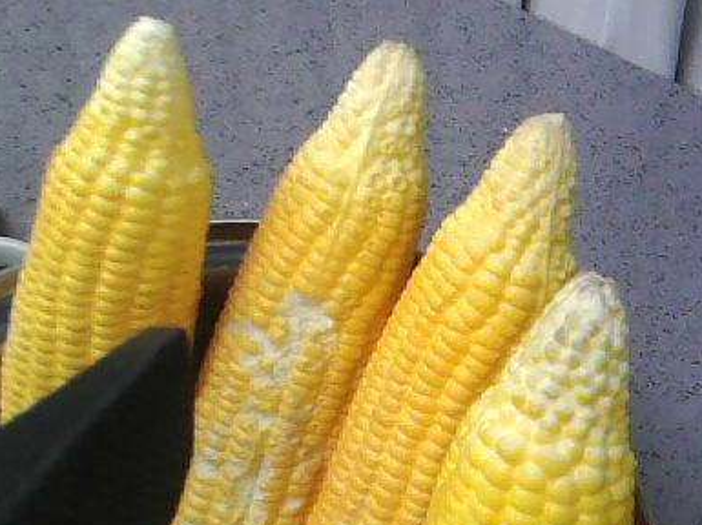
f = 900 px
> sideways offset the plain yellow cob located at (112,272) vs gripper
Report lengths in centimetres.
left 8.8 cm
> How far should the end effector advance along its axis to be level with the plain yellow cob located at (112,272)? Report lengths in centimetres.
9.3 cm
